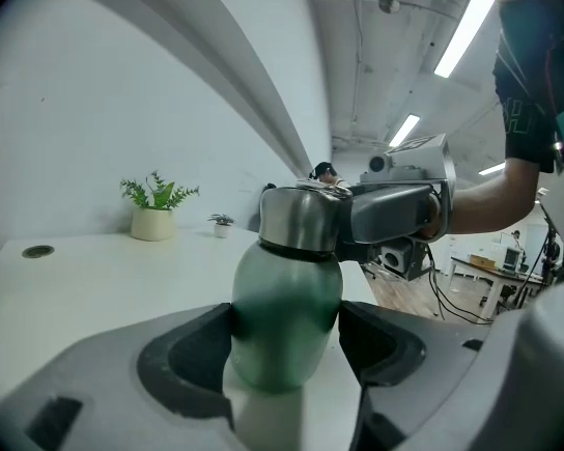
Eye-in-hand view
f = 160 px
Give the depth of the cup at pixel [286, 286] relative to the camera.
~2.7 inches
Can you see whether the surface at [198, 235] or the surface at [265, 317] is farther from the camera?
the surface at [198, 235]
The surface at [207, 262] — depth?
~11.7 inches
